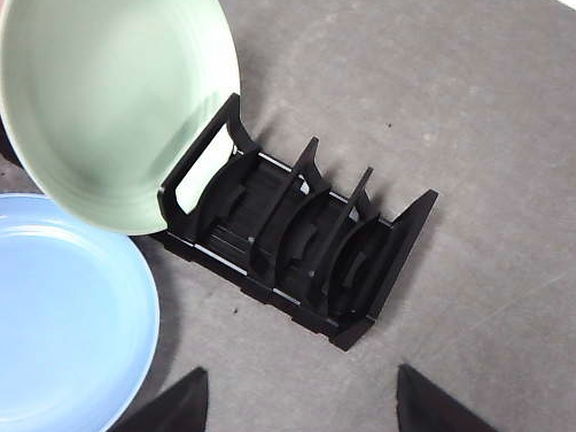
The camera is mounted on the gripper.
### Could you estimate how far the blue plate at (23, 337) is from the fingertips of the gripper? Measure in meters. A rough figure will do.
0.32 m

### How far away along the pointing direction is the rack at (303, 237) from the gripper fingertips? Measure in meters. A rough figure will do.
0.30 m

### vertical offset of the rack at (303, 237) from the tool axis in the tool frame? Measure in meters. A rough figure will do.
down: 0.07 m

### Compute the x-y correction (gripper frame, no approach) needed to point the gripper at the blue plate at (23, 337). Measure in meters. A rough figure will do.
left: 0.20 m, then down: 0.11 m

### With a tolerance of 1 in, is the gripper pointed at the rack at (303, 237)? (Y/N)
N

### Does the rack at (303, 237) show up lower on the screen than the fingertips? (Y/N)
N

